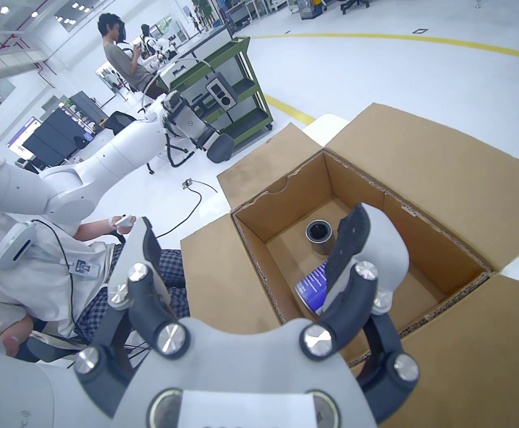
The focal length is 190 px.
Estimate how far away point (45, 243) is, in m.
0.620
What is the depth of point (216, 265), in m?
0.343
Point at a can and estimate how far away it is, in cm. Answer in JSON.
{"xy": [310, 289], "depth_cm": 34.0}
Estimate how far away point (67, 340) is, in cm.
67.1
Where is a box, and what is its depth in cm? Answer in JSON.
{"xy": [447, 191], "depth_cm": 22.5}
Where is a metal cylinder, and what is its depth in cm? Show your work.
Position in the image: (319, 232)
Opposite edges: (311, 243), (332, 231)
Size in the image = √((332 - 311)² + (243 - 231)²) = 24 px
Real size ≈ 4.6 cm
Depth = focal length × real size / size in the image = 190 × 4.6 / 24 = 36.4 cm
